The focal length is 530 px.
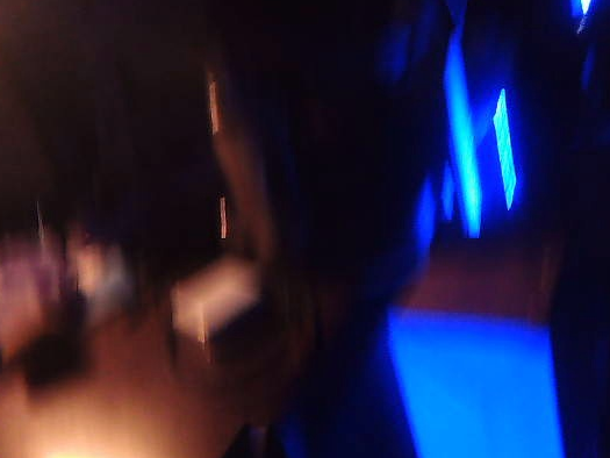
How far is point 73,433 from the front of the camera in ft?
1.58

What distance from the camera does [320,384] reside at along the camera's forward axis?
1.468 feet

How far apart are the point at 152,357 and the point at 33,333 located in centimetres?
18.4

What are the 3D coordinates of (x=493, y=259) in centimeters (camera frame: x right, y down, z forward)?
(16.5, 2.7, 46.3)

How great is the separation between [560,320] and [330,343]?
19.2 cm

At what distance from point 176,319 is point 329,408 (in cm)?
20.9

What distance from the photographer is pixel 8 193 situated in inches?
32.49

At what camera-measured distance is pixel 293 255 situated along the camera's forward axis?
58.9cm

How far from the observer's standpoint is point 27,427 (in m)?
0.51

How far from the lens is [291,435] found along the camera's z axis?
1.339 feet

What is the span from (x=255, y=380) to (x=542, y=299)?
24.5 cm

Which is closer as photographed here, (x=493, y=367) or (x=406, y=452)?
(x=493, y=367)

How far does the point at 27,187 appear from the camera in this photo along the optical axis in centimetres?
80.1

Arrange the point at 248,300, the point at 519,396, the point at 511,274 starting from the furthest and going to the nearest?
the point at 248,300 → the point at 511,274 → the point at 519,396

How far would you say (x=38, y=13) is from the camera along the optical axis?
72.7 cm

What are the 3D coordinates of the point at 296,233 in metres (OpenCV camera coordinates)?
(-0.009, 0.005, 0.585)

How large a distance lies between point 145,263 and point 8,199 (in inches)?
9.75

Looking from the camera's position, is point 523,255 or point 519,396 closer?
point 519,396

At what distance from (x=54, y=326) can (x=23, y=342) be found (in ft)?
0.14

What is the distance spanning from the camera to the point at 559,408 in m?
0.36

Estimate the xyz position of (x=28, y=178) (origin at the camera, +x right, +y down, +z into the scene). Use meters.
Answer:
(-0.411, -0.075, 0.791)

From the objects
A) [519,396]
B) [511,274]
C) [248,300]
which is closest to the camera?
[519,396]

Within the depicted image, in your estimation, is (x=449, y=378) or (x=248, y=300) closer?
(x=449, y=378)
